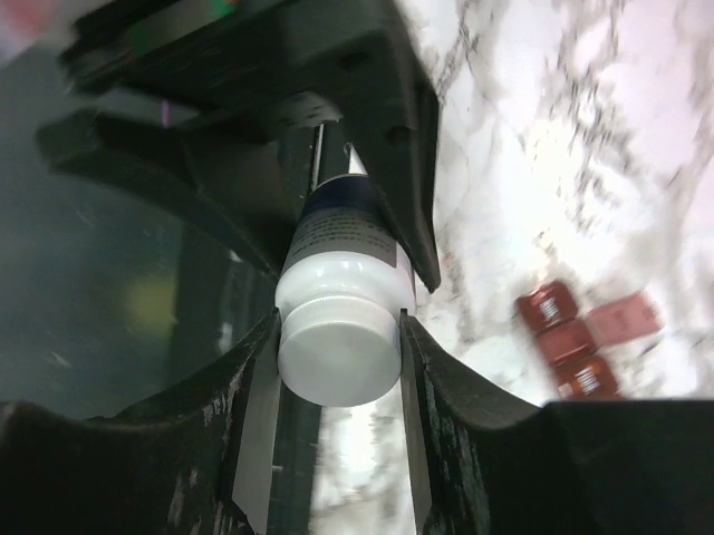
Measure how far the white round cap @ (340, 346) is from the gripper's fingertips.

Around 2.0 centimetres to the white round cap @ (340, 346).

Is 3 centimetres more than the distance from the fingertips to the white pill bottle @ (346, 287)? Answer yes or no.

yes

